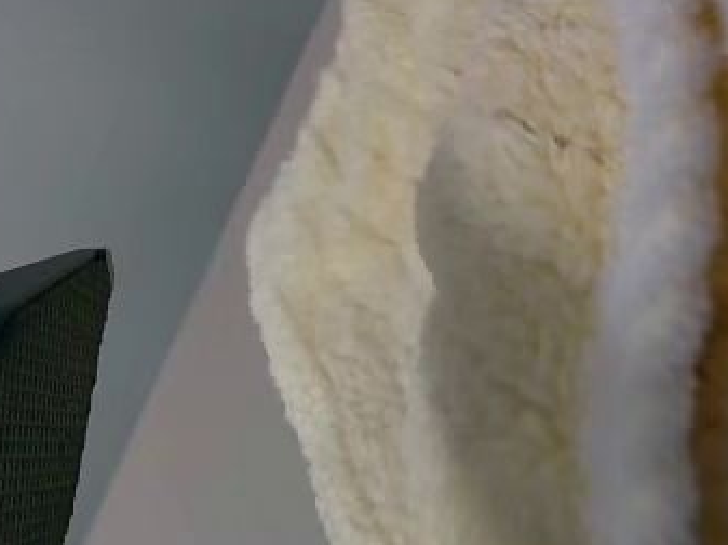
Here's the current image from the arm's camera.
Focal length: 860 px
Estimate depth: the towel @ <575, 273>. Answer in inches.
3.1 inches
Estimate depth: the spot at pixel <76, 401>. Answer in inches.
3.5 inches
Estimate depth: the spot at pixel <312, 137>. Answer in inches.
6.4 inches
Estimate depth: the spot at pixel <545, 254>. Answer in inches.
3.2 inches
